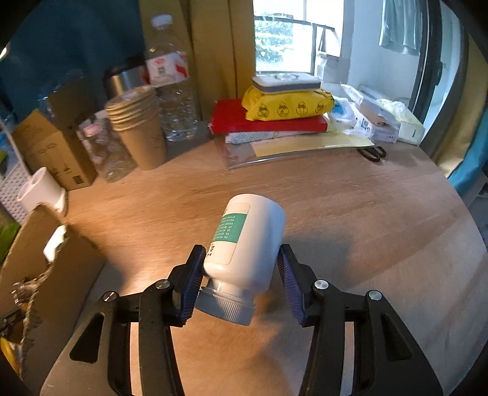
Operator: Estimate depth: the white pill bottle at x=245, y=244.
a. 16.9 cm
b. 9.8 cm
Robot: b. 9.8 cm
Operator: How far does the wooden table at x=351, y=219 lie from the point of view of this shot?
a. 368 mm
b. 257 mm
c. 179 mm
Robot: c. 179 mm
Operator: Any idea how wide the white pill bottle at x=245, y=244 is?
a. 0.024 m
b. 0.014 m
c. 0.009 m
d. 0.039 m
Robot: d. 0.039 m
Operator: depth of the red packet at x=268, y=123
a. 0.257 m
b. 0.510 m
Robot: a. 0.257 m
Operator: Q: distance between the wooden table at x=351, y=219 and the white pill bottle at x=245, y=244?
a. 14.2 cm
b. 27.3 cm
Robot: a. 14.2 cm
